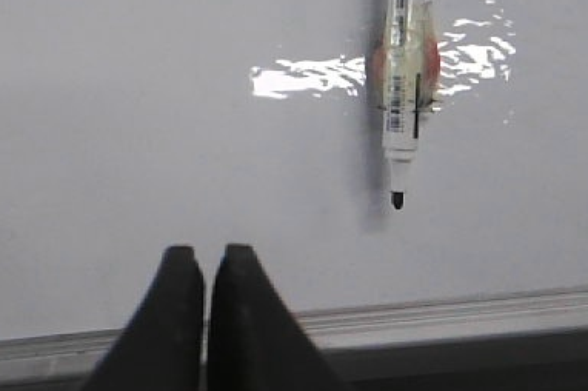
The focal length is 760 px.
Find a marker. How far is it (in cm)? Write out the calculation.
Location: (408, 57)
Endpoints: (380, 47), (436, 47)
Size in pixels = 436 - 380 = 56 px
Actual size: about 2.5 cm
Distance = focal length * actual size / size in pixels = 760 * 2.5 / 56 = 33.9 cm
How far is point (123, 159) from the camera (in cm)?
34.0
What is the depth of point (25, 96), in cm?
34.0
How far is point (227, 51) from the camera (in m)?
0.341
